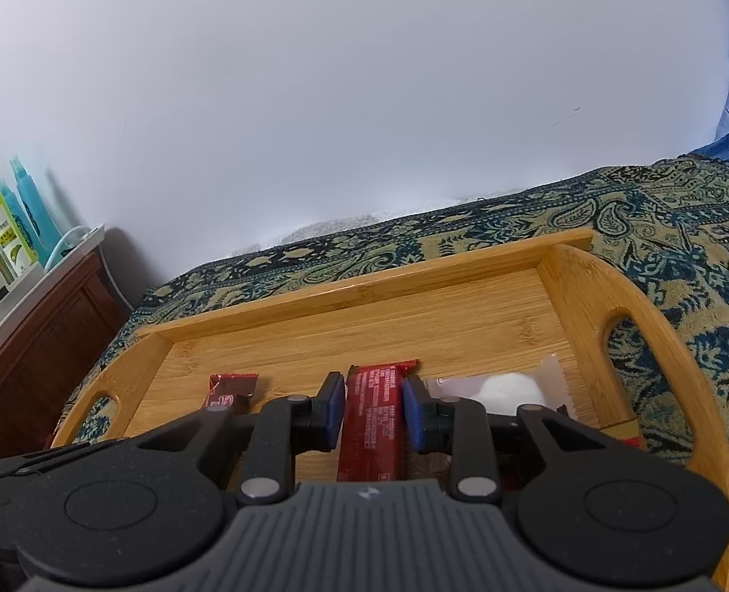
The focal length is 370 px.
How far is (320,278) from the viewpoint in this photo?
0.328 m

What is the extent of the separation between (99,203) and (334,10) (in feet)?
1.513

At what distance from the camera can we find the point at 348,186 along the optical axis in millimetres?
440

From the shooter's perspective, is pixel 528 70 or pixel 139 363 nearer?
pixel 139 363

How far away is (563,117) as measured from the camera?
1.162 ft

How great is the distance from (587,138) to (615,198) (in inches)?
5.49

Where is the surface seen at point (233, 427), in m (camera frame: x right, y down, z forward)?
(-0.034, 0.034, 0.088)

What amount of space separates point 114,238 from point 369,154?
44.6 centimetres

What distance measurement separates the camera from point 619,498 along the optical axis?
0.149 feet

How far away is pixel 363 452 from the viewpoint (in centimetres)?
14.2

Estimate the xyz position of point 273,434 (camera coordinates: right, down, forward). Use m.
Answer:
(-0.020, 0.031, 0.077)

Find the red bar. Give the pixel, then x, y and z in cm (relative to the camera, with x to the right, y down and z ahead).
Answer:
(375, 412), at (0.5, 5.0, 15.4)

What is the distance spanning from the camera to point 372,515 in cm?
5.1

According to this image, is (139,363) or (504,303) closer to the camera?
(504,303)

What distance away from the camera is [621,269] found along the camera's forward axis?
0.666 ft

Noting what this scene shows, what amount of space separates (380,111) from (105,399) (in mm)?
423

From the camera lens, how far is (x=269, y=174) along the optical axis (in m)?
0.438
